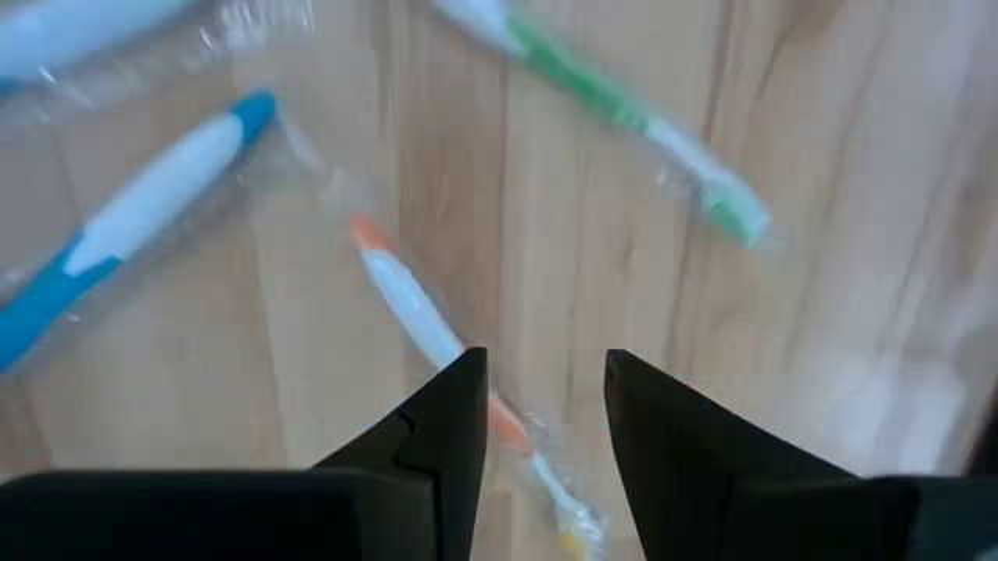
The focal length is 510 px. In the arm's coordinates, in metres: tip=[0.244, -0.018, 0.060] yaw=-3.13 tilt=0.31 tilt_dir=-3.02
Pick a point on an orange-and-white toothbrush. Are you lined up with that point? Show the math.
Orange-and-white toothbrush: at (407, 298)
Spot straight below the gripper: (465, 269)
Error right in the picture ≈ -0.021 m
Error up in the picture ≈ -0.008 m
Picture right, in the arm's axes = (cos(yaw), sin(yaw)) = (cos(-3.13), sin(-3.13)) = (-1.000, -0.012)
Picture up, in the arm's axes = (-sin(yaw), cos(yaw)) = (0.012, -1.000)
Move = error right · picture right + error up · picture up = -0.021 · (-1.000, -0.012) + (-0.008) · (0.012, -1.000) = (0.021, 0.008) m
Goal = tip + move = (0.244, -0.018) + (0.021, 0.008) = (0.265, -0.010) m
Length of the move = √(0.021² + 0.008²) = 0.022 m
Lined up (within 0.02 m)? 0.022 ≥ 0.02, so no
